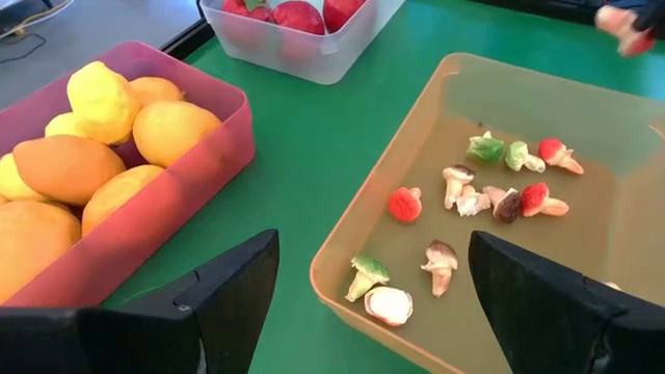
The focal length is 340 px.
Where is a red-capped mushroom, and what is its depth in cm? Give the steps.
Position in the image: (538, 203)
Edges: (522, 199), (559, 199)
Size in pixels = 559 − 522 = 37 px
Real size ≈ 3.1 cm
Distance = focal length × real size / size in pixels = 340 × 3.1 / 37 = 28.5 cm
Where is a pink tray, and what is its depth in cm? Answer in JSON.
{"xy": [81, 278], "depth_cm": 23.3}
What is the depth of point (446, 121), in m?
0.346
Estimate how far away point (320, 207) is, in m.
0.303
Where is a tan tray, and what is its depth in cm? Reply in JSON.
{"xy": [530, 105], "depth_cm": 30.1}
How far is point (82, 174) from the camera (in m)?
0.263
